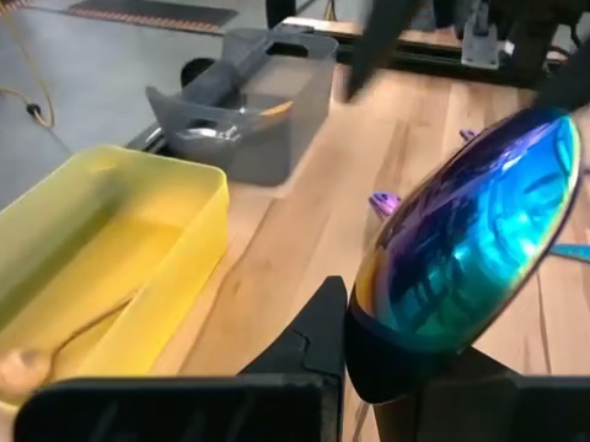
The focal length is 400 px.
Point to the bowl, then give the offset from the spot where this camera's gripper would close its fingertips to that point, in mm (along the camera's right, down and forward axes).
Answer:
(393,350), offset (0, 2, -43)

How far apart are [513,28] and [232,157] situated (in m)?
0.433

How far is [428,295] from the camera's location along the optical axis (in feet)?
0.205

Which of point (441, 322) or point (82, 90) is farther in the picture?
point (82, 90)

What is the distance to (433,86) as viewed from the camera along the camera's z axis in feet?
1.768

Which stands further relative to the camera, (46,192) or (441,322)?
(46,192)

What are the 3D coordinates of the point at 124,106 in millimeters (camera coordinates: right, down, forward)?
(-945, -641, 2271)

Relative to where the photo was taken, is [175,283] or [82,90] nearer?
[175,283]

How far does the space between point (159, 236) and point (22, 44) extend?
127.97 inches

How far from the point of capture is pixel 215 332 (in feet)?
0.895

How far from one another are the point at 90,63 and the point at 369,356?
3.129m

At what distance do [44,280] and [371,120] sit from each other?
1.197 ft

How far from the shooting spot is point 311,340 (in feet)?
0.224

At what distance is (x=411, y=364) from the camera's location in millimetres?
62

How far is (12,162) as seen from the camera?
1.889 m

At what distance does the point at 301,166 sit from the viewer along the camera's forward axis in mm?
410

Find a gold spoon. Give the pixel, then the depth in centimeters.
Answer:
(20, 361), 24.2 centimeters

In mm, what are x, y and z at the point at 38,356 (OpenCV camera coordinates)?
(-158, 84, 252)

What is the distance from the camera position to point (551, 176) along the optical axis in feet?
0.199
